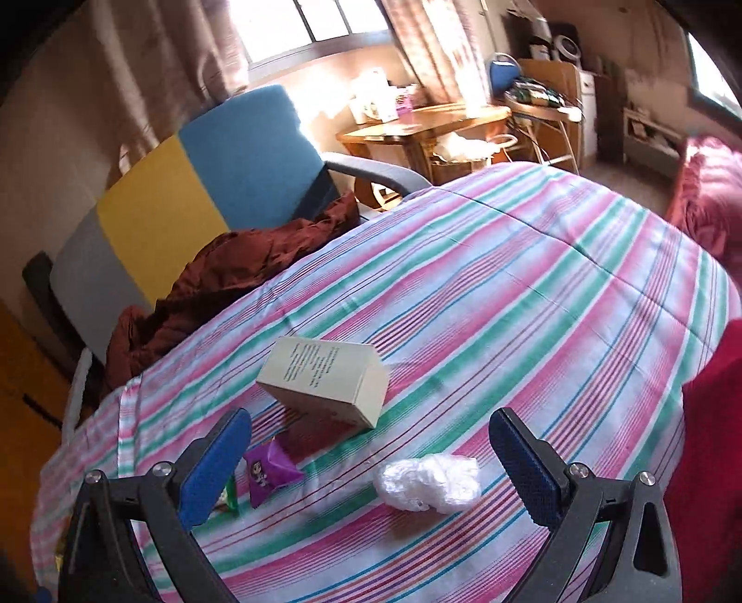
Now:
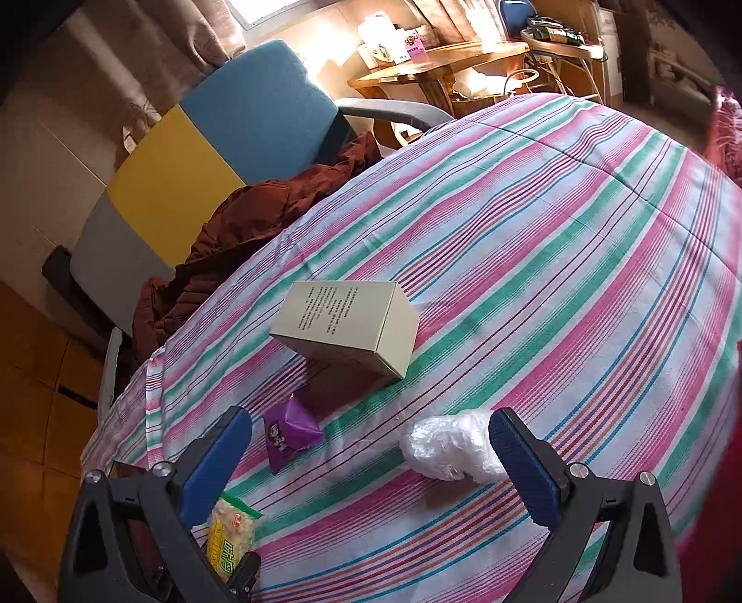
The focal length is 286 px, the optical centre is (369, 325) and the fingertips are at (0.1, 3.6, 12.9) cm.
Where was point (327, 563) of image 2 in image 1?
[304, 590]
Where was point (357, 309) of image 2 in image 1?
[338, 367]
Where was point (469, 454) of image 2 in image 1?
[433, 489]
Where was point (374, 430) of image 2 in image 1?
[347, 472]
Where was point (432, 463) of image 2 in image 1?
[402, 496]
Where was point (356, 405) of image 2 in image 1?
[330, 450]
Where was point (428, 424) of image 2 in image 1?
[397, 464]
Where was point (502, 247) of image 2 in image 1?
[465, 315]
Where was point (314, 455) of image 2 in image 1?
[291, 493]
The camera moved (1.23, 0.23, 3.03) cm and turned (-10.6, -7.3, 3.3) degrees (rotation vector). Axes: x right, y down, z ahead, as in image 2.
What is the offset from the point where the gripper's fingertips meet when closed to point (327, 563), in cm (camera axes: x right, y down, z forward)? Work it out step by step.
Match in image 1: (304, 590)
Lens distortion: too large to triangulate
Depth ≈ 15.1 cm
Right of the camera ≈ -3.0 cm
Down from the camera ≈ 17.2 cm
Offset = (right, down, depth) − fingertips = (-3.0, 17.2, 15.1) − (0.1, 3.6, 12.9) = (-3.1, 13.6, 2.2) cm
Between the fingers? no
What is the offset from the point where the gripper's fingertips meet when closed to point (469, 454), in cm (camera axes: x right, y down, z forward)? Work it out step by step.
Match in image 1: (433, 489)
Lens distortion: too large to triangulate
Depth ≈ 12.5 cm
Right of the camera ≈ 4.9 cm
Down from the camera ≈ 6.4 cm
Offset = (right, down, depth) − fingertips = (4.9, 6.4, 12.5) − (0.1, 3.6, 12.9) = (4.8, 2.8, -0.4) cm
Between the fingers? no
